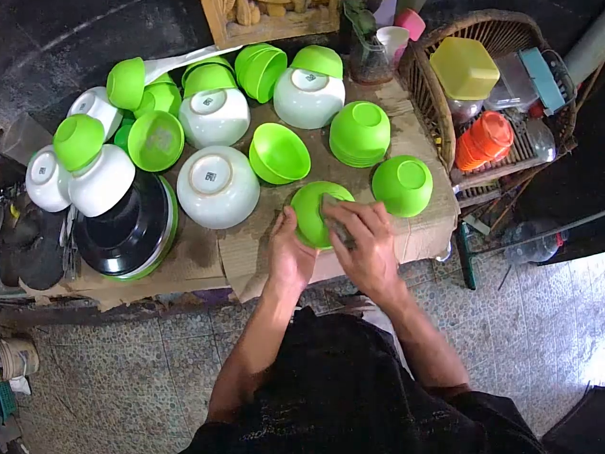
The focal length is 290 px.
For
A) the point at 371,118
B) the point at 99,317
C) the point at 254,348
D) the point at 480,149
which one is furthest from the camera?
the point at 99,317

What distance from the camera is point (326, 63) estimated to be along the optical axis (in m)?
0.501

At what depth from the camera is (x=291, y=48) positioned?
53.6cm

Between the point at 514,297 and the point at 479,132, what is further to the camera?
the point at 514,297

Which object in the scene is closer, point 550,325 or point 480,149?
point 480,149

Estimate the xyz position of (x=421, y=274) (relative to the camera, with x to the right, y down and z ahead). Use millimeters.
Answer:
(628, 257, 1442)

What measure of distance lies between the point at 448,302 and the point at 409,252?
1108 mm

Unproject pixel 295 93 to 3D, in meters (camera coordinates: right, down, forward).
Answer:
(-0.012, -0.259, 0.531)

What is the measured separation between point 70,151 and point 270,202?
38.2 cm

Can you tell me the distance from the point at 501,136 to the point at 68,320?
2117mm

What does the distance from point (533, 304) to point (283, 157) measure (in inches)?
75.60

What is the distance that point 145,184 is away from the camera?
18.51 inches

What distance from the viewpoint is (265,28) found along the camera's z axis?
1.470 feet

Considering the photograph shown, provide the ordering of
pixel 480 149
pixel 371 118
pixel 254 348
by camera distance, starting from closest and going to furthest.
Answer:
pixel 254 348 → pixel 371 118 → pixel 480 149

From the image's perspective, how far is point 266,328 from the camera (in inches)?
16.22

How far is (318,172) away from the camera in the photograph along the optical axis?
52.7cm

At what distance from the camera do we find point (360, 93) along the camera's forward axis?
0.570 meters

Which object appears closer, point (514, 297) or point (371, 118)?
point (371, 118)

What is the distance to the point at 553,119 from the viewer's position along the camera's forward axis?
76.7cm

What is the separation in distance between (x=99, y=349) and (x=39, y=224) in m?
1.309

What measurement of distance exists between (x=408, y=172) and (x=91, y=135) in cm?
55.2

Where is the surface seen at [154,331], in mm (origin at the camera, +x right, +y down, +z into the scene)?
(-772, 562, 1339)

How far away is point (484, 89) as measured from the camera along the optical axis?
1.675 feet
